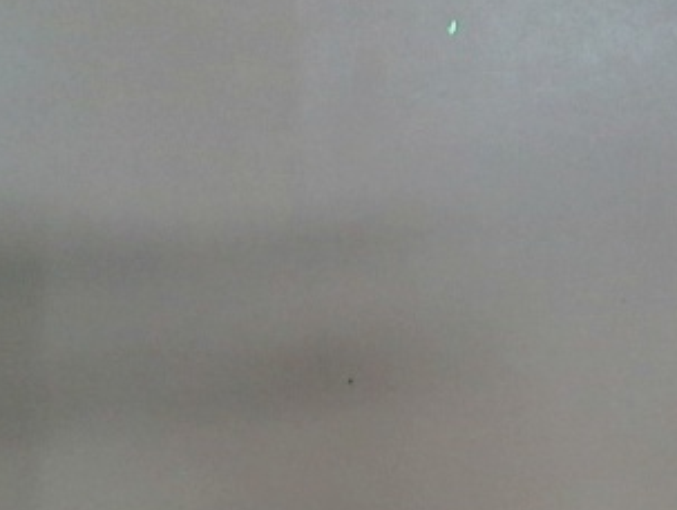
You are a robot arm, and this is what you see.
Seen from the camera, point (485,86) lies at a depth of 22.9 inches.
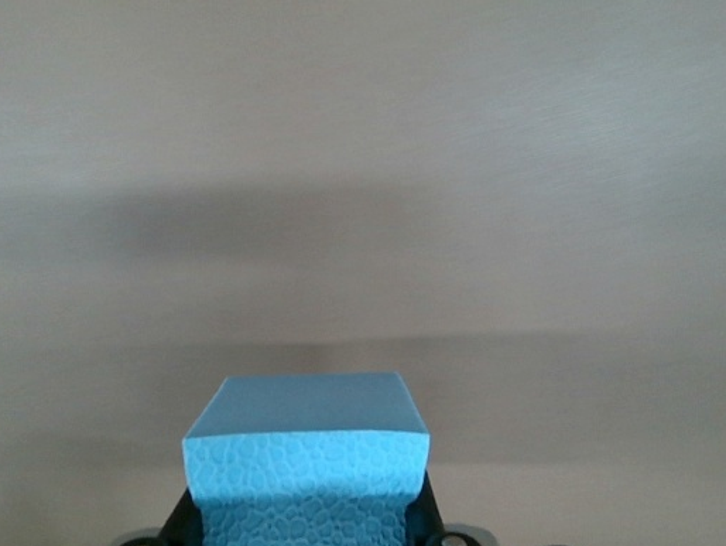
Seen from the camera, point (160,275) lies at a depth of 9.5 inches.
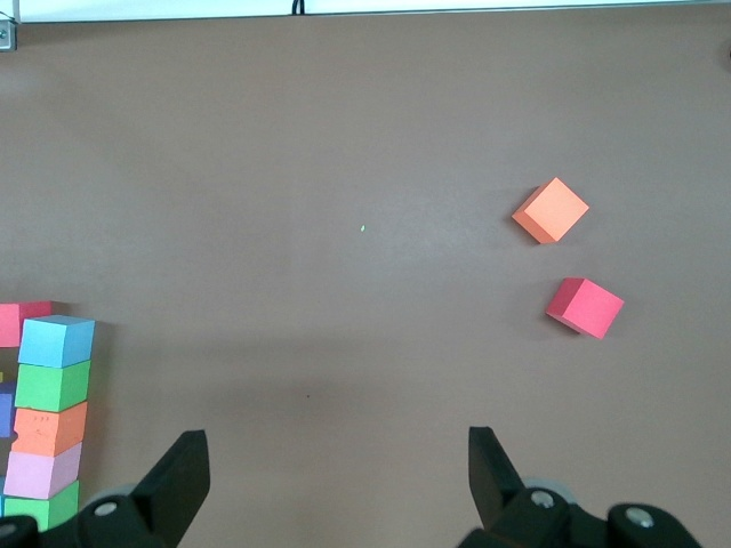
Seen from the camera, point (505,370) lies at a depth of 25.3 inches.
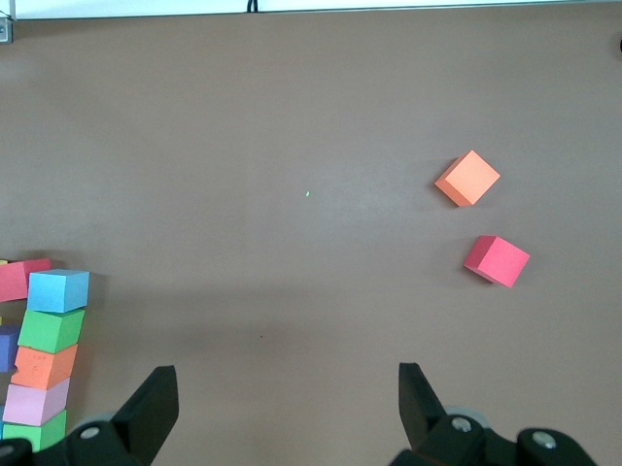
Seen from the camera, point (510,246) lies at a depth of 22.9 inches.
